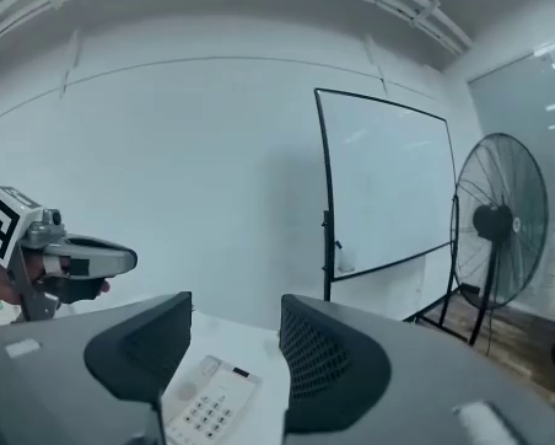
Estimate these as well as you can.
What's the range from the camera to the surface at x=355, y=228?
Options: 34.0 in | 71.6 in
34.0 in
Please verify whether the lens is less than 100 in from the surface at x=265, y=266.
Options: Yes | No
Yes
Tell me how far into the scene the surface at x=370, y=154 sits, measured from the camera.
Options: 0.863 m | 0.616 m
0.863 m
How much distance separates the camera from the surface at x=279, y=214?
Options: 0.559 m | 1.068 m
1.068 m
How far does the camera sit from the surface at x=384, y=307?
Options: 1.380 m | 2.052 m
1.380 m
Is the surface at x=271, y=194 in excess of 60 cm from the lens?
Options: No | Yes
Yes
